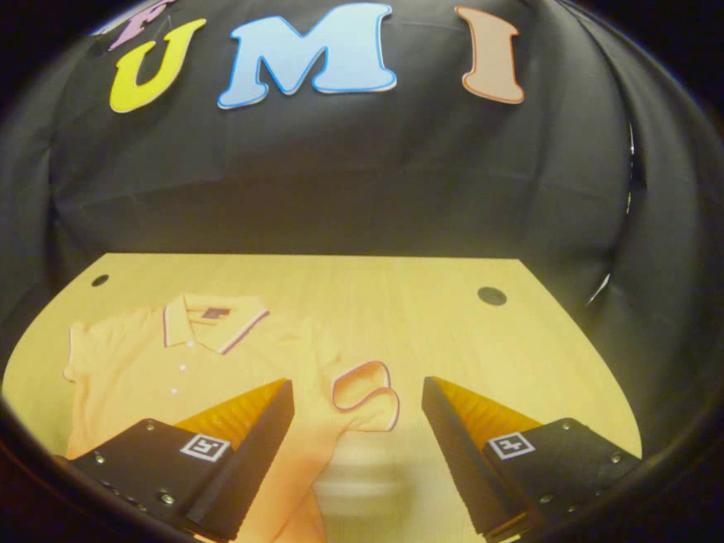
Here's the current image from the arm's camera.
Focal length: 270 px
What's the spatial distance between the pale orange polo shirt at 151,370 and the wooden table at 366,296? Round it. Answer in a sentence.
The pale orange polo shirt at 151,370 and the wooden table at 366,296 sit about 34cm from each other.

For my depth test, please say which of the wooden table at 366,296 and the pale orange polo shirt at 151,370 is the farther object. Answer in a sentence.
Measured from the camera, the farther of the wooden table at 366,296 and the pale orange polo shirt at 151,370 is the wooden table.

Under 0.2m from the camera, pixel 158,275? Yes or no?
no

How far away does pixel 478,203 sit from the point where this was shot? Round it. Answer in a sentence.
The z-distance from the camera to pixel 478,203 is 49cm.

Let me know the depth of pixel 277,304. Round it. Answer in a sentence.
Seen from the camera, pixel 277,304 lies at a depth of 39cm.

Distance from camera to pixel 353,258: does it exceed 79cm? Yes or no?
no

